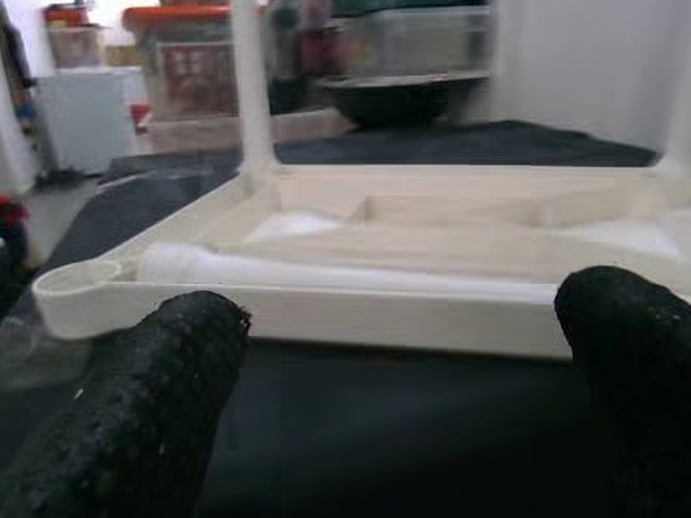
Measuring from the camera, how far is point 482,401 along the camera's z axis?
256 mm

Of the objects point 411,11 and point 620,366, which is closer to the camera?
point 620,366

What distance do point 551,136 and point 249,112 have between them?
56.0cm

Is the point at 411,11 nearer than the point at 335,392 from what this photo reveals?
No

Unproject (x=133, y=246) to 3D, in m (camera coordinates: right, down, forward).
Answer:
(-0.144, -0.009, 0.365)

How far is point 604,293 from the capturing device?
0.086m

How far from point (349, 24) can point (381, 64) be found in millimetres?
178

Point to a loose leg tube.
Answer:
[340,271]

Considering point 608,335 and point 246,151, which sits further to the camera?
point 246,151

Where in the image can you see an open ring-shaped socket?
(77, 279)

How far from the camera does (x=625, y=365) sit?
3.07 inches

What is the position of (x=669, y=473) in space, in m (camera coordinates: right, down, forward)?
(0.044, 0.029, 0.069)

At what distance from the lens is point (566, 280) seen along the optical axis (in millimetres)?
99

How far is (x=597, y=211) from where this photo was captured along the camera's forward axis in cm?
46.5

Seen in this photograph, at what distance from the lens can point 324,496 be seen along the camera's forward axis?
0.221 meters

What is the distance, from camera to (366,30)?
1.144 m

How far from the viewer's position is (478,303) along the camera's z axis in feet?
0.860

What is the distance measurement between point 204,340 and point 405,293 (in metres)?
0.202

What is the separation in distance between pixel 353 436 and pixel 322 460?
1.8 cm
